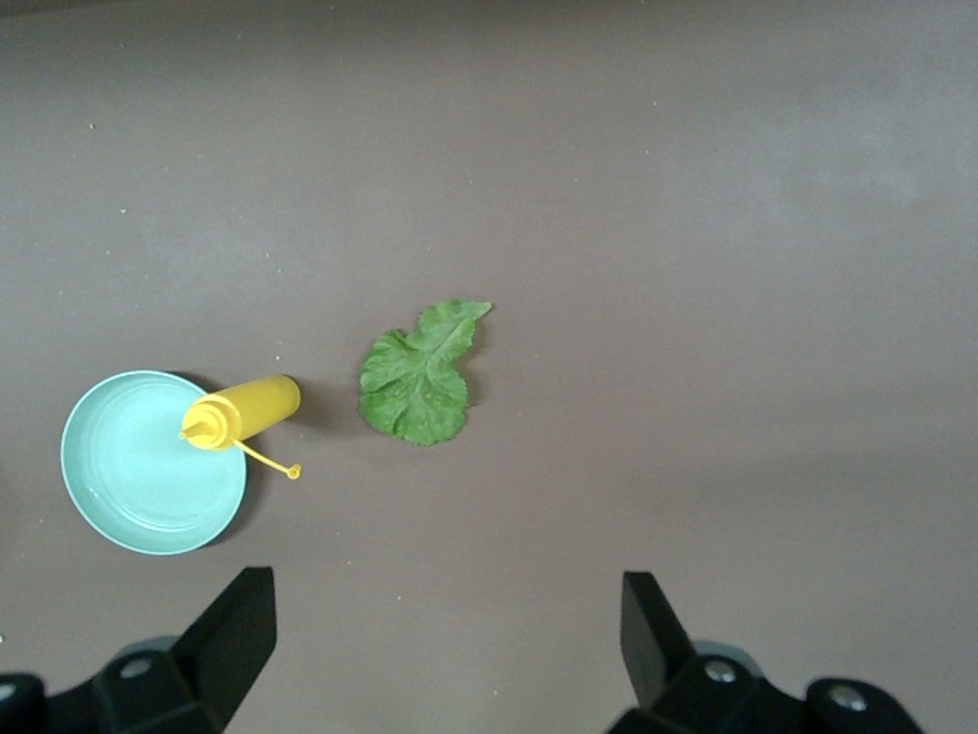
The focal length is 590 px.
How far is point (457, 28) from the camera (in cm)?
56.5
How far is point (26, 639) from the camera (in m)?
0.68
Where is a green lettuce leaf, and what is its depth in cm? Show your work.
Position in the image: (413, 386)
Edges: (402, 437), (433, 306)
Size in pixels = √((433 - 402)² + (437 - 306)²) = 135 px
True size ≈ 13.8 cm
Distance from the camera = focal length · true size / size in pixels = 590 · 13.8 / 135 = 60.3 cm
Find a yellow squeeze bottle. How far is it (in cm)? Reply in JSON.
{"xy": [229, 416], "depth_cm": 47.7}
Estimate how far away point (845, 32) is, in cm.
54.7
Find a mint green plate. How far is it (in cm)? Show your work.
Position in the image: (161, 496)
Edges: (99, 384), (200, 545)
Size in pixels = √((200 - 99)² + (545 - 384)²) = 190 px
True size ≈ 19.7 cm
Distance from the camera = focal length · true size / size in pixels = 590 · 19.7 / 190 = 61.2 cm
